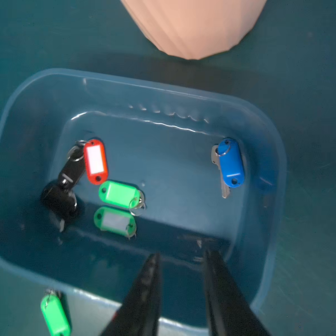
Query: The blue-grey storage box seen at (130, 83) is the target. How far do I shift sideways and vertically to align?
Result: Roughly 4.7 cm left and 7.2 cm up.
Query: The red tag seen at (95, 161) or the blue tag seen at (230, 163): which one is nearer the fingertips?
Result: The answer is the blue tag.
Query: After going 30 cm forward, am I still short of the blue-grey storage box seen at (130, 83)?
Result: No.
